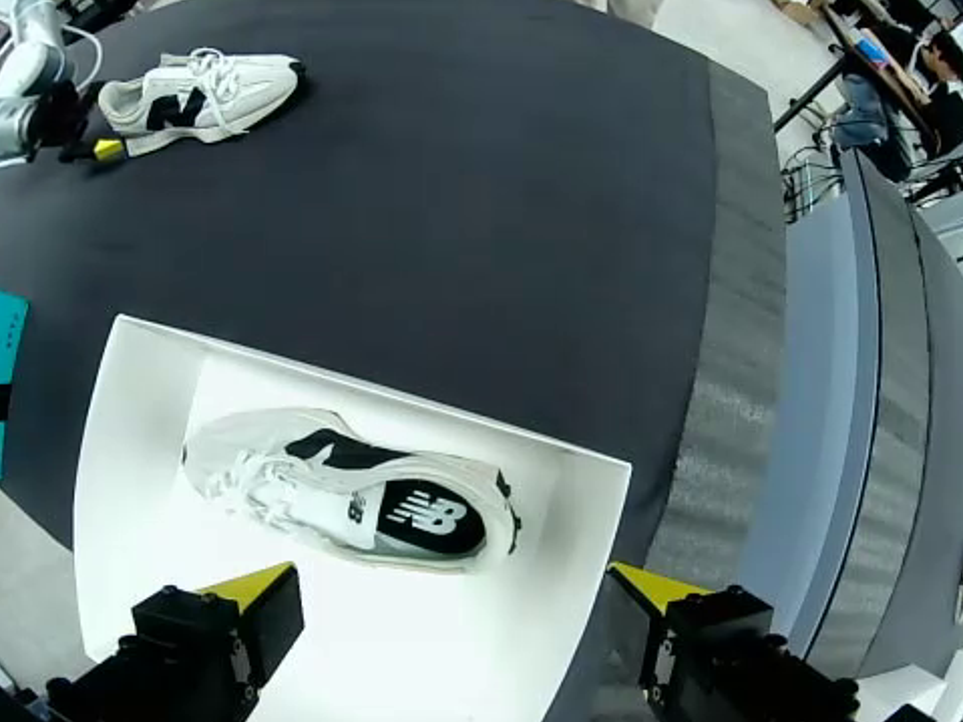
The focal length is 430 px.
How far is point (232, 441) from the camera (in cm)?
31.7
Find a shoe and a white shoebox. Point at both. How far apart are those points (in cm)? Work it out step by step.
Shoe: at (290, 469), depth ≈ 29.0 cm
White shoebox: at (411, 692), depth ≈ 36.2 cm
Difference in the image plane ≈ 25.5 cm
Depth difference = 36.2 − 29.0 = 7.2 cm
Straight-line distance = √(difference in the image plane² + depth difference²) = √(25.5² + 7.2²) = 26.5 cm
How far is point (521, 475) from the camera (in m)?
0.376
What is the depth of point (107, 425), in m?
0.255
